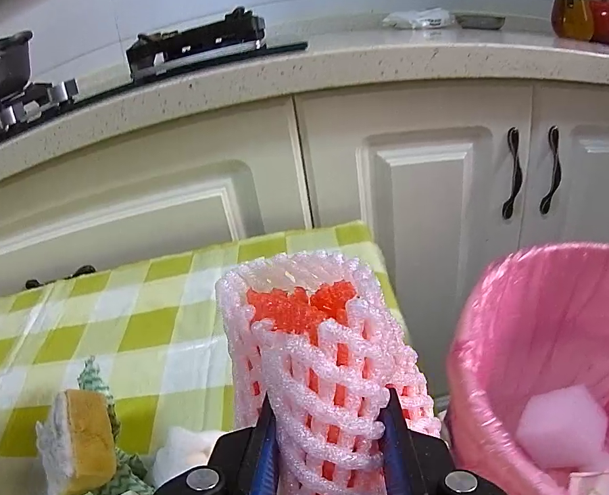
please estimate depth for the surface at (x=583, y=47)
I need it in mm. About 464 mm
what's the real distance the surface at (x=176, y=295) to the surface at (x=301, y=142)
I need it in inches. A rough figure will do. About 9 in
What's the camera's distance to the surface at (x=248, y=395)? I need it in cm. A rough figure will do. About 11 cm
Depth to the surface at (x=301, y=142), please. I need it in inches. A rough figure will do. About 19 in
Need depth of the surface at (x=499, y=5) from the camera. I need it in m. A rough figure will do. About 0.87 m
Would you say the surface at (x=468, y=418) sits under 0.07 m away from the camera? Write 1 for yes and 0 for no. 0
